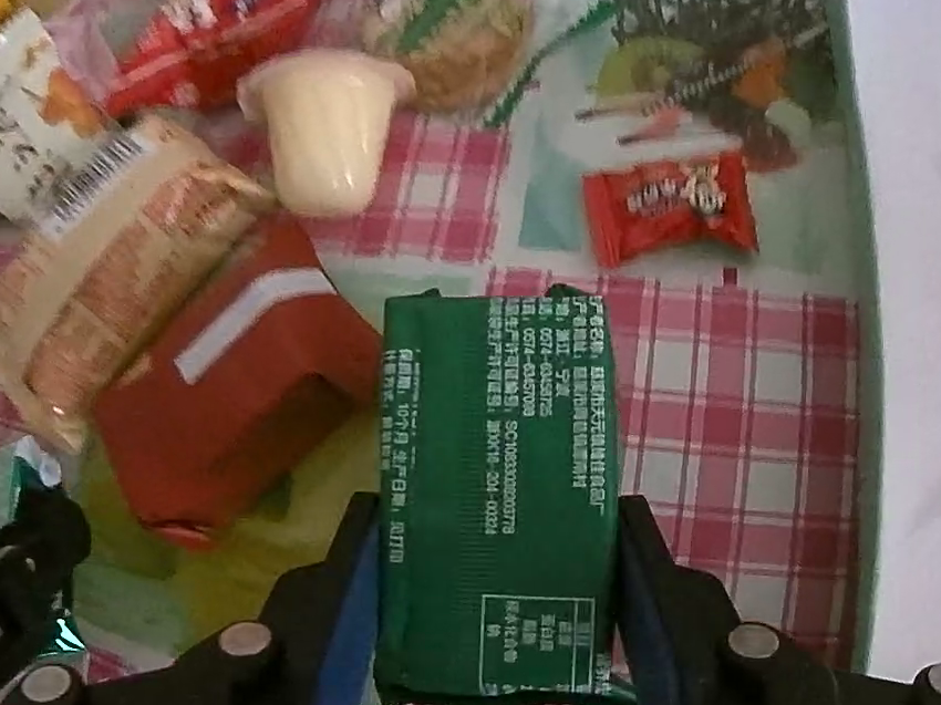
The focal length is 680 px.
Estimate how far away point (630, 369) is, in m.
0.156
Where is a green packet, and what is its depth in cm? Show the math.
Location: (499, 423)
Edge pixels: (382, 497), (615, 502)
Size in pixels = √((615 - 382)² + (502 - 497)²) = 233 px
True size ≈ 3.7 cm
Depth = focal length × true size / size in pixels = 680 × 3.7 / 233 = 10.8 cm
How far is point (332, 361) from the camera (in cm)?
14.6
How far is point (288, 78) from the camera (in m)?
0.160
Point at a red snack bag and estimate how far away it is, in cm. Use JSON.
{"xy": [641, 208], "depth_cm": 16.1}
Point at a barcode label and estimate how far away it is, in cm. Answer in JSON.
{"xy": [124, 148], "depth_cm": 16.9}
